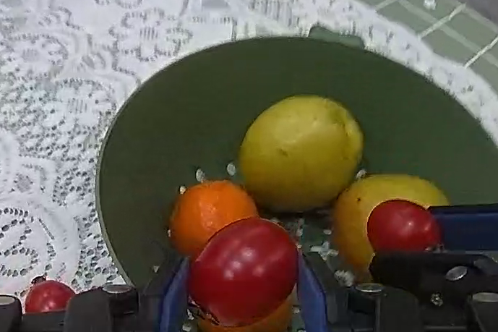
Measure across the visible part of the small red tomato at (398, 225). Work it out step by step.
Physical size ≈ 2.7 cm
Edges: (367, 226), (438, 225)
Apparent size = √((438 - 367)² + (226 - 225)²) = 71 px
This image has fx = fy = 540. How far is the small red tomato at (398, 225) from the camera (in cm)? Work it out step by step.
Depth = focal length × physical size / apparent size = 540 × 2.7 / 71 = 20.5 cm
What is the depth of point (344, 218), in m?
0.269
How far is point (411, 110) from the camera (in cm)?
29.7
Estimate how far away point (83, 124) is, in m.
0.352
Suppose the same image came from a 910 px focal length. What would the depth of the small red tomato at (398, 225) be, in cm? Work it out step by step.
Depth = focal length × physical size / apparent size = 910 × 2.7 / 71 = 34.6 cm
